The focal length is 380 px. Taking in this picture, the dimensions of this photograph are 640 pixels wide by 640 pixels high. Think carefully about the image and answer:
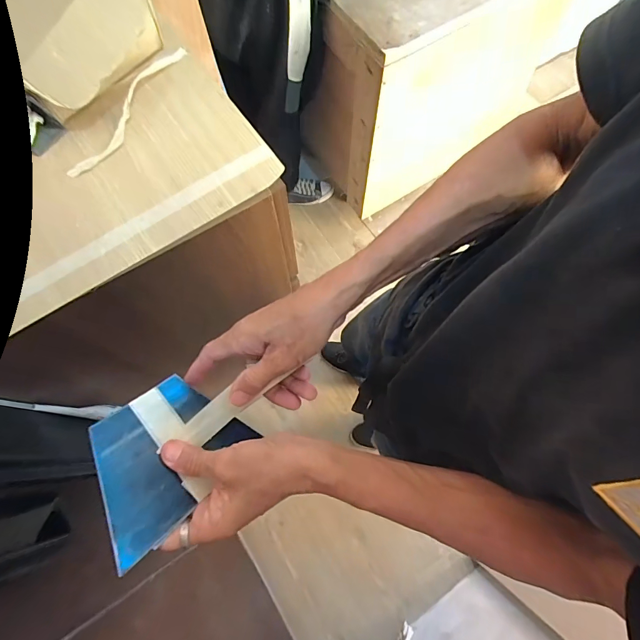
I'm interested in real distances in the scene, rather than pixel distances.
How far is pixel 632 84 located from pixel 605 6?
2.022 m

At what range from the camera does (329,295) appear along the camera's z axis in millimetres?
303

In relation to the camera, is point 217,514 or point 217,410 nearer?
point 217,514

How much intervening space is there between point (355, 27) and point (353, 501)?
3.209 ft

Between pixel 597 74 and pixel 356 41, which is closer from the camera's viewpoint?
pixel 597 74

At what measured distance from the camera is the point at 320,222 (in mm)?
1577

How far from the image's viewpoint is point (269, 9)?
33.76 inches

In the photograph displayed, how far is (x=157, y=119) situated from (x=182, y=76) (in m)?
0.082

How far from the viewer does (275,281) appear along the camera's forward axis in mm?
765

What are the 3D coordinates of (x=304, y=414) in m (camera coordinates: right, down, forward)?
(-0.055, 0.339, 1.361)

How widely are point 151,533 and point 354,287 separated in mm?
243

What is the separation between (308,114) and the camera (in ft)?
4.070

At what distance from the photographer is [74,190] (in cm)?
50.7

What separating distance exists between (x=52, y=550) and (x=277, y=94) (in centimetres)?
114.2

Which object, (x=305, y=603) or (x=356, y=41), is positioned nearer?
(x=356, y=41)

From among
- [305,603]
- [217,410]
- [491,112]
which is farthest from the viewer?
[491,112]

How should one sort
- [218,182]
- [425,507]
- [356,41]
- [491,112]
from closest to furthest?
[425,507]
[218,182]
[356,41]
[491,112]

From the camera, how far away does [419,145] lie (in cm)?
138.3

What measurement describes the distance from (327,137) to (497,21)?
1.851 feet

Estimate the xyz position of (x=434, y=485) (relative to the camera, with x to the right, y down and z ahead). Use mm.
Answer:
(96, 140, 322)

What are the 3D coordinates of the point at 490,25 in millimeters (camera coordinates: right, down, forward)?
(451, -778, 1004)

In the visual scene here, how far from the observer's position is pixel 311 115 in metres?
1.243

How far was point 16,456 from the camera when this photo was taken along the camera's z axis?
530mm
